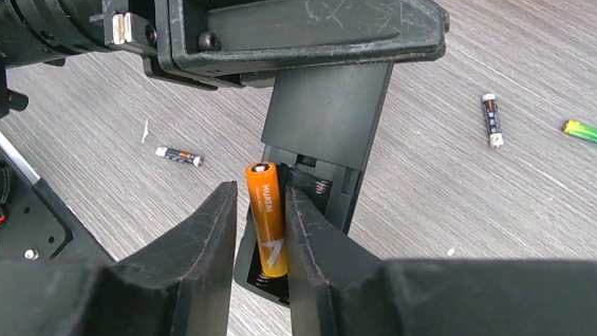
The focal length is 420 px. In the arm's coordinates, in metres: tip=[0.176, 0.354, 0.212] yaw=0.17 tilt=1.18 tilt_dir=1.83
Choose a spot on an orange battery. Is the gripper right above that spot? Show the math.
Orange battery: pixel (267, 215)
Going straight down, the gripper lands at: (259, 195)
Error right in the picture ≈ 0.005 m
Error up in the picture ≈ -0.008 m
Picture right, in the arm's axes = (cos(yaw), sin(yaw)) = (cos(0.17), sin(0.17)) = (0.986, 0.169)
Picture up, in the arm's axes = (-sin(yaw), cos(yaw)) = (-0.169, 0.986)
Move = error right * picture right + error up * picture up = 0.005 * (0.986, 0.169) + (-0.008) * (-0.169, 0.986) = (0.006, -0.007) m
New position = tip + move = (0.176, 0.354) + (0.006, -0.007) = (0.182, 0.347) m
Length of the move = sqrt(0.006^2 + (-0.007)^2) = 0.009 m
Lined up (within 0.02 m)? 0.009 < 0.02, so yes
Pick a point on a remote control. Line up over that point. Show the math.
Remote control: pixel (334, 109)
Going straight down, the gripper lands at: (259, 195)
Error right in the picture ≈ 0.029 m
Error up in the picture ≈ 0.025 m
Picture right, in the arm's axes = (cos(yaw), sin(yaw)) = (cos(0.17), sin(0.17)) = (0.986, 0.169)
Picture up, in the arm's axes = (-sin(yaw), cos(yaw)) = (-0.169, 0.986)
Move = error right * picture right + error up * picture up = 0.029 * (0.986, 0.169) + 0.025 * (-0.169, 0.986) = (0.024, 0.030) m
New position = tip + move = (0.176, 0.354) + (0.024, 0.030) = (0.200, 0.384) m
Length of the move = sqrt(0.024^2 + 0.030^2) = 0.038 m
Lined up before the move (within 0.02 m)? 0.038 >= 0.02, so no
